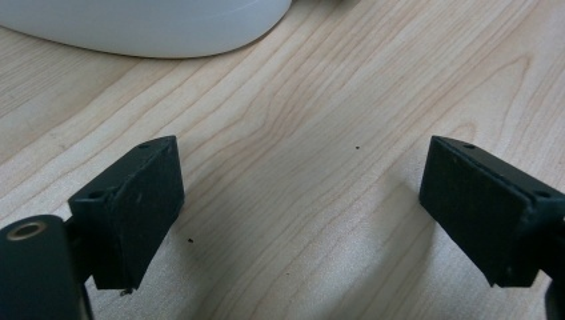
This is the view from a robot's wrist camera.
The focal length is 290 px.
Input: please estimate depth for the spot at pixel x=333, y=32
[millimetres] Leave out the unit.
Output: 132
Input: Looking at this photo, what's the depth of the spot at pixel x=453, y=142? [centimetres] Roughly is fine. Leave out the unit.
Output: 8
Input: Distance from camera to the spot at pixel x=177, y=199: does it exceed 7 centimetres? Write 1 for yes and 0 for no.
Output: 1
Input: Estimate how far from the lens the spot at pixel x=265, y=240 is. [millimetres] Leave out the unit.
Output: 95
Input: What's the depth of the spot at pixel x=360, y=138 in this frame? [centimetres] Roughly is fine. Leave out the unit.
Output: 11
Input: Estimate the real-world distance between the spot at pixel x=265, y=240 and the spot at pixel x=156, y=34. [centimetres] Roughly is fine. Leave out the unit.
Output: 9
